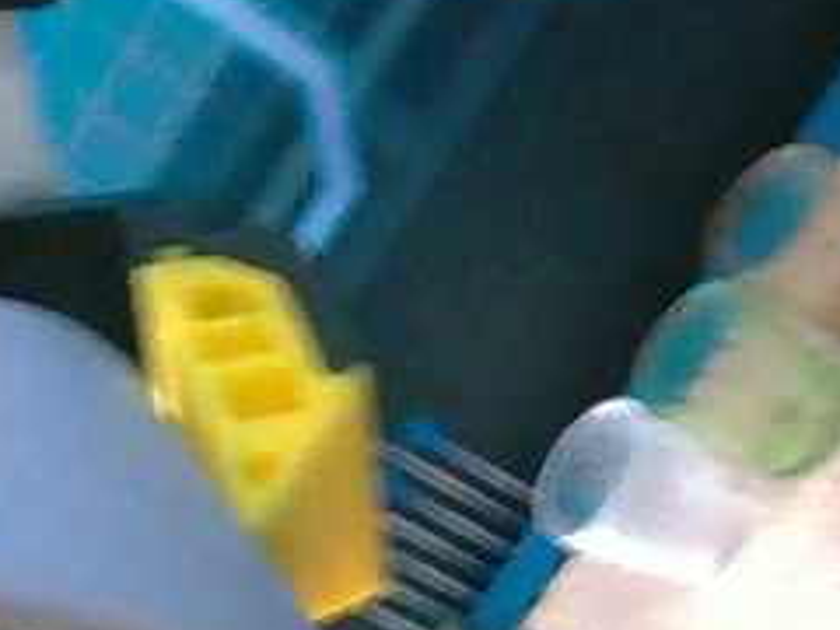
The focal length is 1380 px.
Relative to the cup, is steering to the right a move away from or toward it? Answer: toward
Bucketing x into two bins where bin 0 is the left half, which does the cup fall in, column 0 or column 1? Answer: column 1
